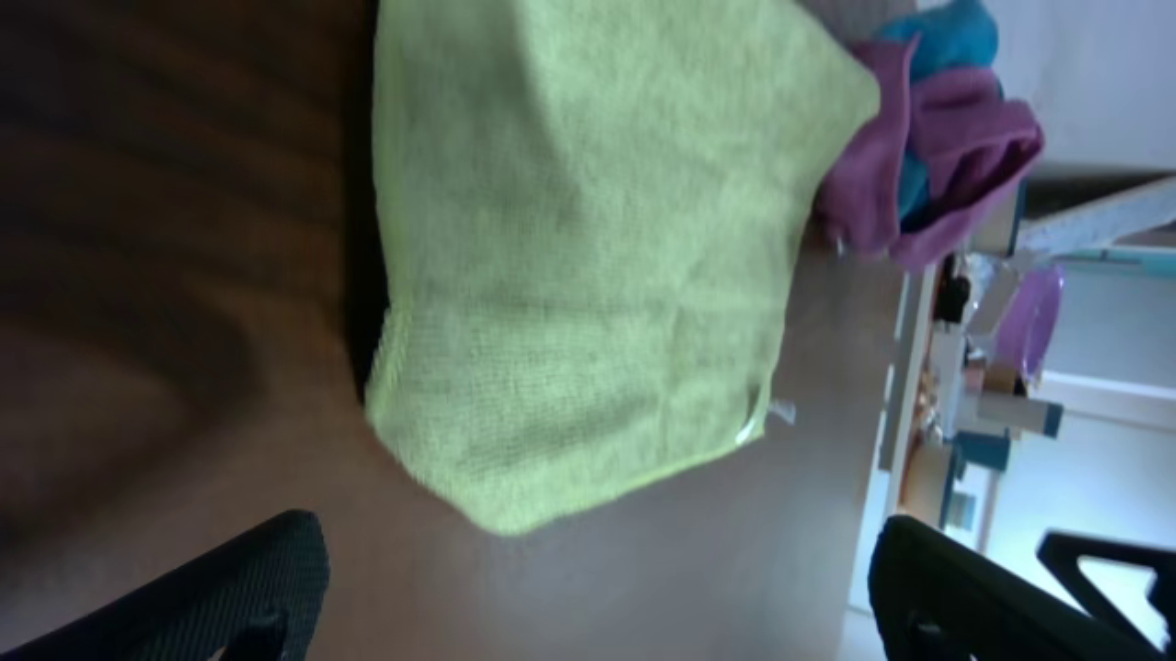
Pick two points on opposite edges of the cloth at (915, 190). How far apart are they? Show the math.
Actual size ≈ 14.0 cm
Endpoints: (893, 257), (958, 68)
Size in pixels = sqrt((958 - 893)^2 + (257 - 68)^2) = 200 px
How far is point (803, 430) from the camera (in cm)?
47.5
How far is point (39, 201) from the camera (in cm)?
8.4
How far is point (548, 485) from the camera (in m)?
0.177
